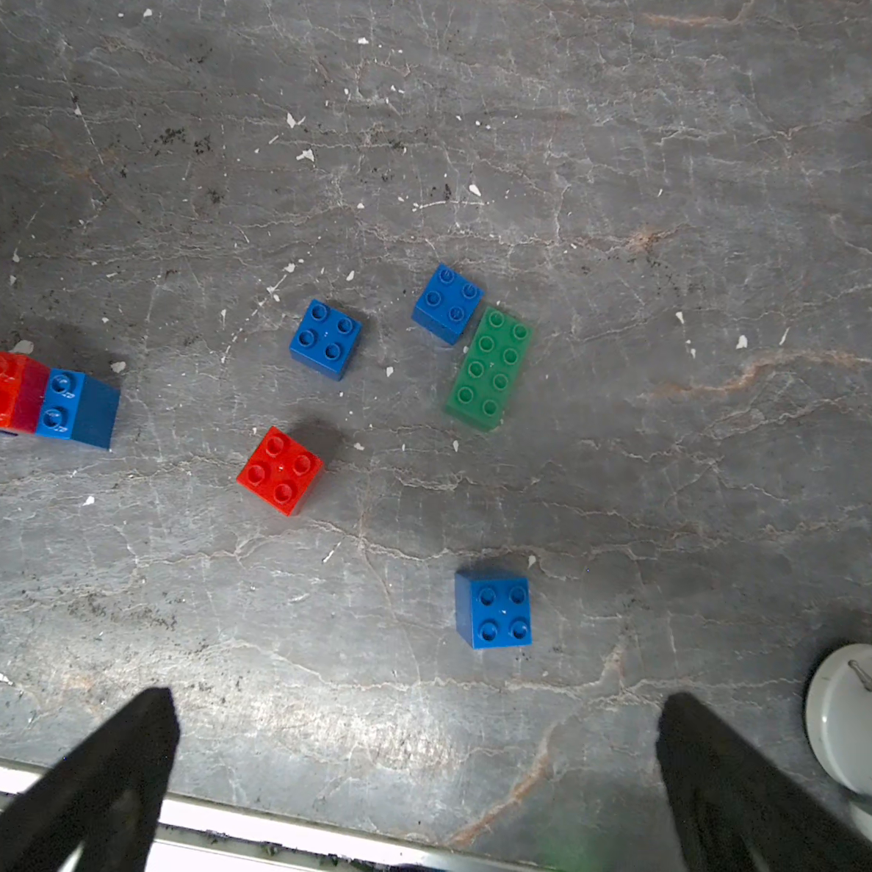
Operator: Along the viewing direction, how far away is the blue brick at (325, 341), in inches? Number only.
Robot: 11.1
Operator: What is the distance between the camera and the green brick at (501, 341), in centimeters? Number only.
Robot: 29.7
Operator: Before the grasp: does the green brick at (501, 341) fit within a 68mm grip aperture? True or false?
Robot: True.
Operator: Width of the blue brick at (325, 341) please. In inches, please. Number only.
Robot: 1.3
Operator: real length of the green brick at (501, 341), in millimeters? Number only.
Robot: 66
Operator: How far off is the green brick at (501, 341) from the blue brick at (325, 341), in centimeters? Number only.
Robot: 10.4
